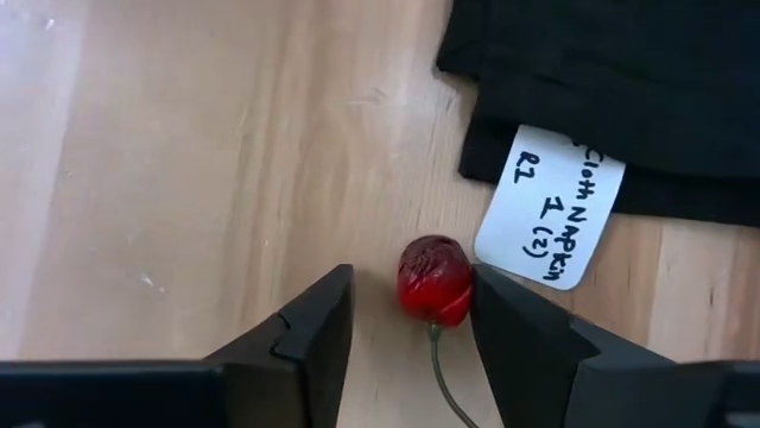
- Tell the distance of the fingers tips to the black cloth seen at <618, 82>.
- About 3.3 inches
- The small red cherry seen at <434, 277>: offset from the fingertips, in the hand frame?
- 0.1 inches to the right; 0.3 inches up; 0.3 inches back
